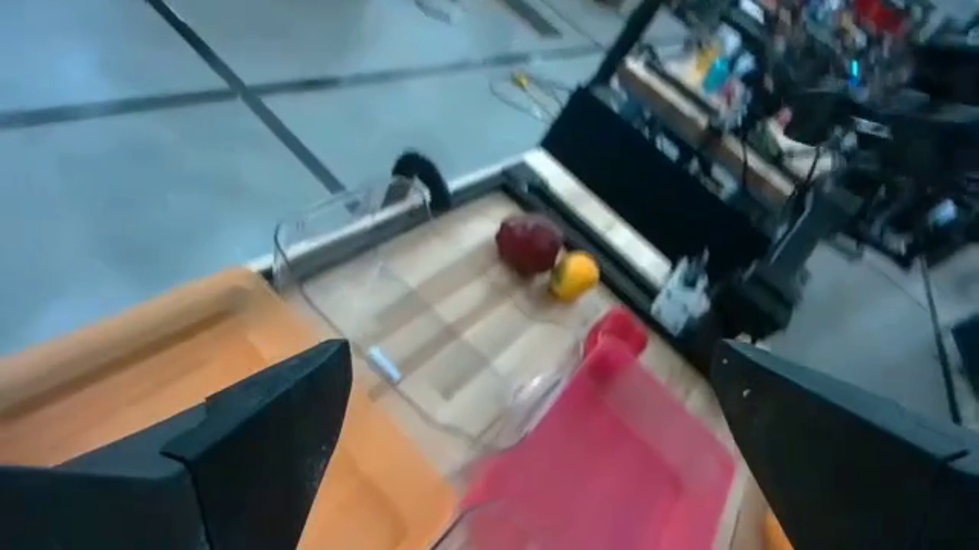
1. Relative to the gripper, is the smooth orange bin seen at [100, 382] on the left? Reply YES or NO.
YES.
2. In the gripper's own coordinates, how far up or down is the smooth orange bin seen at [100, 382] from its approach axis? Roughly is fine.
Down by 13 centimetres.
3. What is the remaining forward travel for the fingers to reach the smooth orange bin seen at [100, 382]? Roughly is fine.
21 centimetres.
